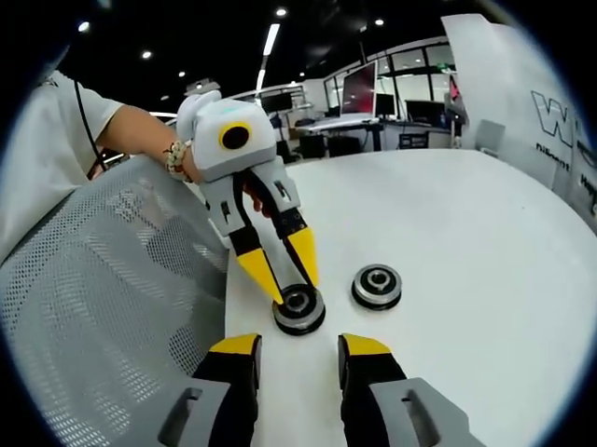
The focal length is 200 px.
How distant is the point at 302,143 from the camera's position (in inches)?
134.26

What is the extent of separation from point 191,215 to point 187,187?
5.3cm

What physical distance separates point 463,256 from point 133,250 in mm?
348

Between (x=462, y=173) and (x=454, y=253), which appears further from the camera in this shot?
(x=462, y=173)

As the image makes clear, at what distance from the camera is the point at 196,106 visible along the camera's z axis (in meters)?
0.122

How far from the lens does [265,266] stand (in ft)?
0.484

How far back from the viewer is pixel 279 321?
0.142 m

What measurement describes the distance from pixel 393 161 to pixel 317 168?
22.1 centimetres

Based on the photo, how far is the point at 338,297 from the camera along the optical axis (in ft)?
0.552

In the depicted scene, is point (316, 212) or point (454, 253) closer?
point (454, 253)

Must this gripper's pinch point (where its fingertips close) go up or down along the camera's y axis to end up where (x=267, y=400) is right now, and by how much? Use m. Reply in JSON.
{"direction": "down", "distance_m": 0.050}

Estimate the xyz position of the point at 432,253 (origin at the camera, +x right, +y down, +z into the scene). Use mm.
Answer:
(148, 17, 186)

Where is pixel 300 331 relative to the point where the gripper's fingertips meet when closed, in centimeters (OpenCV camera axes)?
(-0.4, 0.9, 1.4)

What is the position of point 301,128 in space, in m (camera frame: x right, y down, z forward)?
(0.005, -0.424, 0.674)

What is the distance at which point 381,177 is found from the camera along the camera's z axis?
0.393m

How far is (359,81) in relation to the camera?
22.17 inches

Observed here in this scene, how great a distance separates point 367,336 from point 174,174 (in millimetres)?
281

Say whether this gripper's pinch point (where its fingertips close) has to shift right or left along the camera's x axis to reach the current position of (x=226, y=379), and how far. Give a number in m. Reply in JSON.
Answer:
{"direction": "left", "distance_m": 0.034}

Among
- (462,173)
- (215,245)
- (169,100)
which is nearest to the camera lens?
(215,245)

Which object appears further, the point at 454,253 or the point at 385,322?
the point at 454,253

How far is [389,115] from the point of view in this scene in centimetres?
212.3

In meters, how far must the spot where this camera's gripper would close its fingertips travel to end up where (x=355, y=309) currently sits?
0.051

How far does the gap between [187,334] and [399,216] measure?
297 millimetres

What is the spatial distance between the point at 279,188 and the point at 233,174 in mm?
46

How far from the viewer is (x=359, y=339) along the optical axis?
0.094m

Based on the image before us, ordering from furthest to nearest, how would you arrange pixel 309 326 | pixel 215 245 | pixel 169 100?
pixel 169 100
pixel 215 245
pixel 309 326

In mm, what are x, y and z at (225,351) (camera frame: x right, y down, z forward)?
(-39, 58, 85)
